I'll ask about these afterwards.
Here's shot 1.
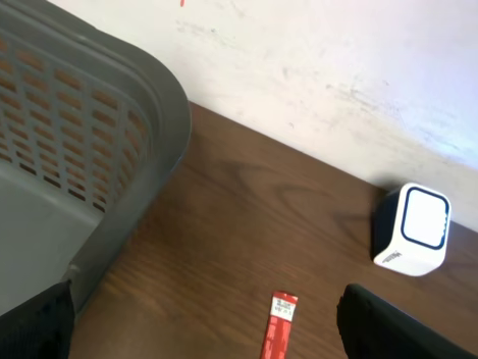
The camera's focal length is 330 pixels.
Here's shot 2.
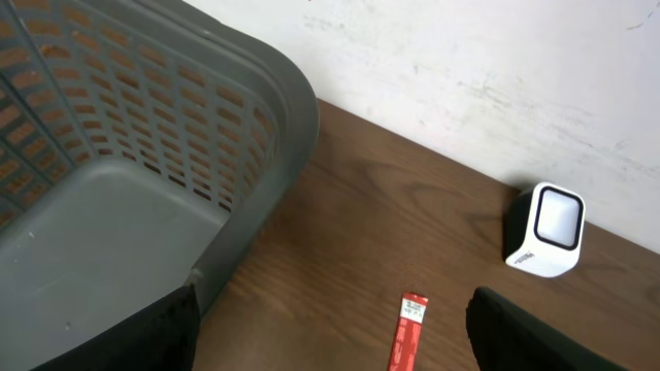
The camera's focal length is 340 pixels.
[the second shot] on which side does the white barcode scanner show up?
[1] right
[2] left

[1] right

